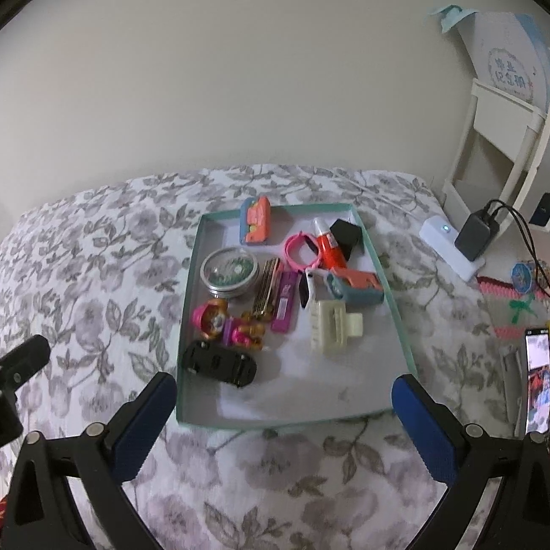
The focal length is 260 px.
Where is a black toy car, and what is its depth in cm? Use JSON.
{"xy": [220, 364], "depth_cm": 23.8}
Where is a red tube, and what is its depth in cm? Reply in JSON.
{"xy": [328, 247], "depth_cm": 30.4}
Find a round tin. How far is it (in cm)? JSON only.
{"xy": [229, 270], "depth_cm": 29.9}
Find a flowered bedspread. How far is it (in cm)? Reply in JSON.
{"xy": [78, 275], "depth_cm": 34.6}
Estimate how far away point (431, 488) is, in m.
0.174
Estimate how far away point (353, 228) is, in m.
0.337
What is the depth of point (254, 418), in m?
0.230
